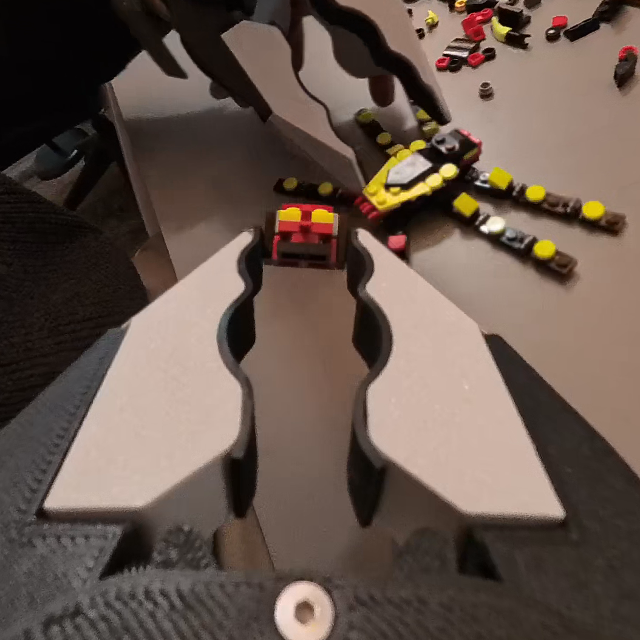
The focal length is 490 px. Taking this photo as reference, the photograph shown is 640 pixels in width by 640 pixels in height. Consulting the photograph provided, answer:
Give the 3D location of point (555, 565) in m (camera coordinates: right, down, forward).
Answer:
(0.028, 0.029, 0.062)

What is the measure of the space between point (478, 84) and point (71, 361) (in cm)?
25.7

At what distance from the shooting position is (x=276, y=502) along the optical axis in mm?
203

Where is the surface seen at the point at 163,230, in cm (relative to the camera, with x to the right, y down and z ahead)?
(-10.0, -5.8, 30.4)

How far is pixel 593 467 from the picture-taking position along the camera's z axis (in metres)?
0.07

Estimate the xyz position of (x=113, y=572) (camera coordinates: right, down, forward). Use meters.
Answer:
(-0.025, 0.030, 0.060)

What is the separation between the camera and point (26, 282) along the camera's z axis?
0.802 ft

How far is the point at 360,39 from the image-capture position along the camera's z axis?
9.44 inches

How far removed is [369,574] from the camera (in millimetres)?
181

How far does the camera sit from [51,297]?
24.5 cm

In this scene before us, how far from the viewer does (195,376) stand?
0.08 metres

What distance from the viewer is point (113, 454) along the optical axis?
72mm

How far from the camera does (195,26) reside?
20.4 centimetres
